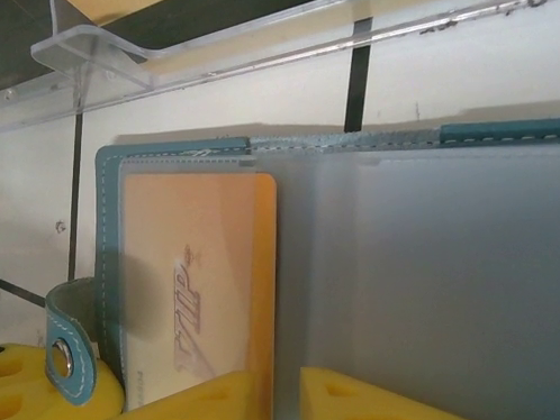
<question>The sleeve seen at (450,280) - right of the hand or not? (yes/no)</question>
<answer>yes</answer>
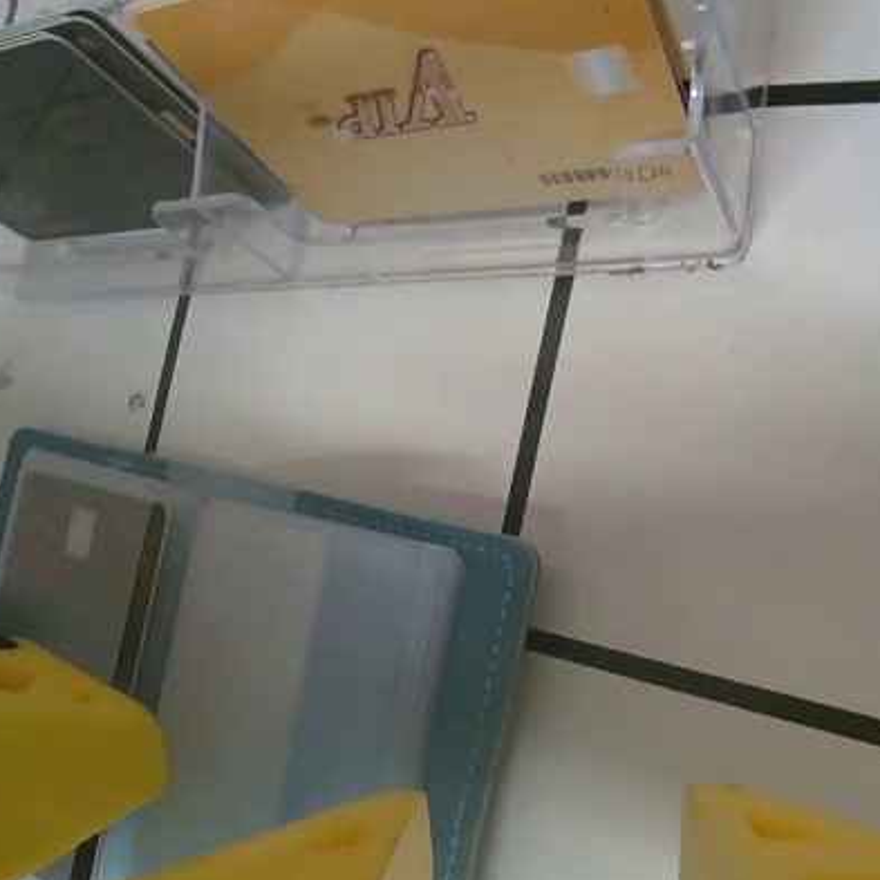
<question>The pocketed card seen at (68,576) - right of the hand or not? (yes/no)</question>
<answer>no</answer>
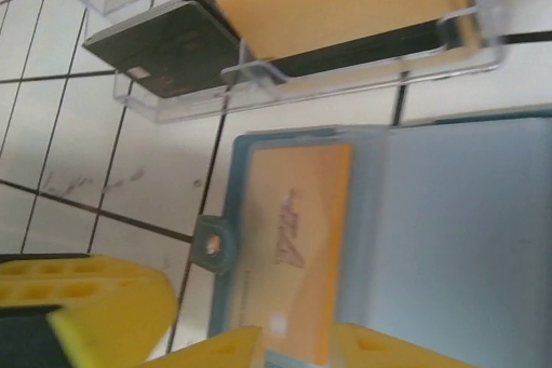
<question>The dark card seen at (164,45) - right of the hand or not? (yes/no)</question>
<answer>no</answer>
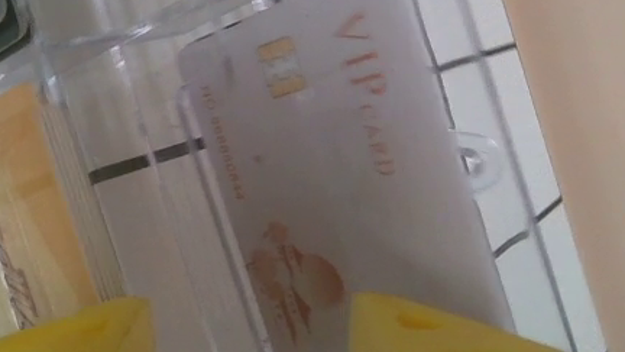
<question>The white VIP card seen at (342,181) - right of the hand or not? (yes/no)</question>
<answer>yes</answer>
